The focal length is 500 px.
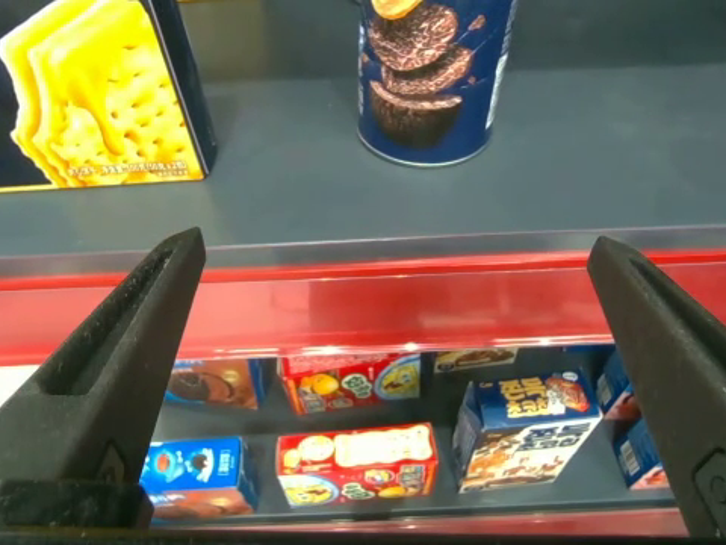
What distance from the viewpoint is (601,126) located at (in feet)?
0.844

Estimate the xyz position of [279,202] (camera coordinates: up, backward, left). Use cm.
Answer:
(3.2, -22.8, 3.9)

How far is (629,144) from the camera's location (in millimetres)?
249

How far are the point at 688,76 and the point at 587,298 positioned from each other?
0.544 ft

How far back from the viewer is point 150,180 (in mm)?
235

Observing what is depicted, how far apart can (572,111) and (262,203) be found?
0.562 feet

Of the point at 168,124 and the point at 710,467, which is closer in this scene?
the point at 710,467

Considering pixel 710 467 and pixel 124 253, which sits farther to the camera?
pixel 124 253

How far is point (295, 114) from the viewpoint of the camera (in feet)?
0.883

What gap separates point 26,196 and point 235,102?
0.379 ft

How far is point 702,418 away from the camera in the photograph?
83 millimetres

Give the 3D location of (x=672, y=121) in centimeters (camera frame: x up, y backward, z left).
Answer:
(7.9, -25.9, -16.1)

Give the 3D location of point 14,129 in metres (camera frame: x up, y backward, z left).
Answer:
(0.062, -0.212, 0.152)

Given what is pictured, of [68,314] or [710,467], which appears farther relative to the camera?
[68,314]

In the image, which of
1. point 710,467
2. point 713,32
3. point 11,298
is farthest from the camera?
point 713,32

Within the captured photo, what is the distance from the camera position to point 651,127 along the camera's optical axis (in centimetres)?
25.6

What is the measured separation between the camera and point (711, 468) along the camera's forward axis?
0.080m

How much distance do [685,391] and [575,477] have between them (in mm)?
467

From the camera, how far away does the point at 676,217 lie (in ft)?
0.715

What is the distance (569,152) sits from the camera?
0.804 feet

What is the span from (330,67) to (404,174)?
0.104m

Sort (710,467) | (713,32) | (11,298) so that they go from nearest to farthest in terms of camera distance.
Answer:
(710,467) → (11,298) → (713,32)

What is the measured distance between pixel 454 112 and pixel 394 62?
1.35 inches
